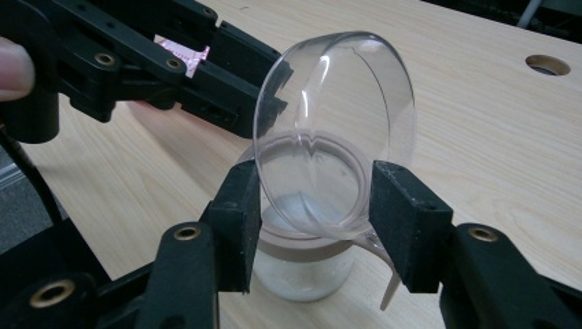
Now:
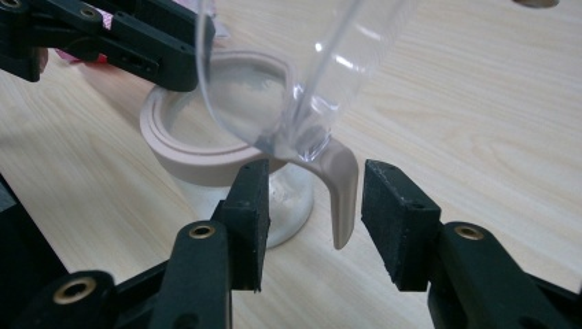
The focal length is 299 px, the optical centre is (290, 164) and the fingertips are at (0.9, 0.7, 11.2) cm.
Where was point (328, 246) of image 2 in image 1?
[374, 306]
